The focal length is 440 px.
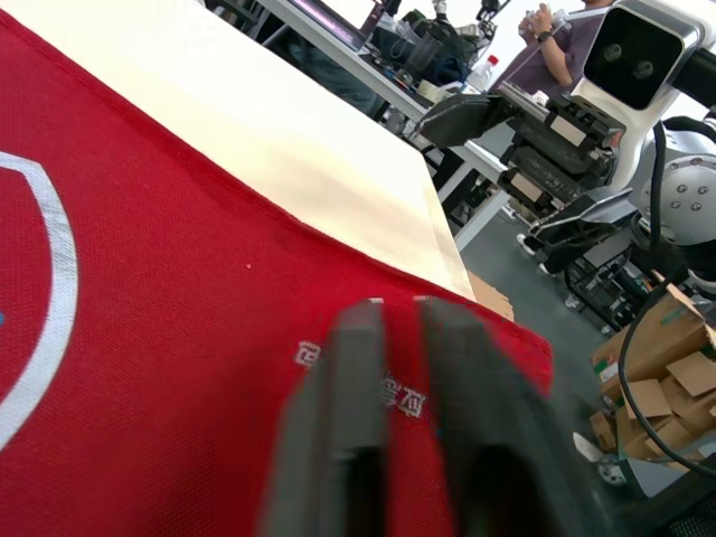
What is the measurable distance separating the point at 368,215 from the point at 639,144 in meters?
0.193

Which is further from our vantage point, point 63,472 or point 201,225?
point 201,225

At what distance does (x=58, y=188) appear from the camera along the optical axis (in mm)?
112

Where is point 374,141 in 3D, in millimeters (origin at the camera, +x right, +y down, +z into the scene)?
(15, -153, 521)

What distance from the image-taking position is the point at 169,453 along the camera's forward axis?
81 millimetres

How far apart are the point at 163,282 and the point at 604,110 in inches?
8.65

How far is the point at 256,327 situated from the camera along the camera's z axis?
0.344 feet

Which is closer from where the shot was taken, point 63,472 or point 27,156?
point 63,472

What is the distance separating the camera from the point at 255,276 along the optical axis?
11.6 centimetres

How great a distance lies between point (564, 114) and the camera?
8.65 inches

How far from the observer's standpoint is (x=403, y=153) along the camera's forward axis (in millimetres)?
557

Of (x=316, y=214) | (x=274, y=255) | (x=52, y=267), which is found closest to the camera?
(x=52, y=267)

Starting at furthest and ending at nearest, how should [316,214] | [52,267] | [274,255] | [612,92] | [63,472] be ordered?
[316,214] > [612,92] > [274,255] > [52,267] > [63,472]

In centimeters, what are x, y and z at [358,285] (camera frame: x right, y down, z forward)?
(-0.1, 0.4, 12.6)

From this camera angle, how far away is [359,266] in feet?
0.440

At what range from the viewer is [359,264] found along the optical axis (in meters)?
0.136

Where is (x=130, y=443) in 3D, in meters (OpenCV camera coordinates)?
(-0.042, 0.032, 0.080)

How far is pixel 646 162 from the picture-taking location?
0.265 meters

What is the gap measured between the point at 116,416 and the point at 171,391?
0.035 ft

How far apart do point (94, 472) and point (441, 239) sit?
0.364 metres

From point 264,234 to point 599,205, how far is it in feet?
0.511

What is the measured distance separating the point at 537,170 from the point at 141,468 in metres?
0.224

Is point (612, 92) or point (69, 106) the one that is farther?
point (612, 92)
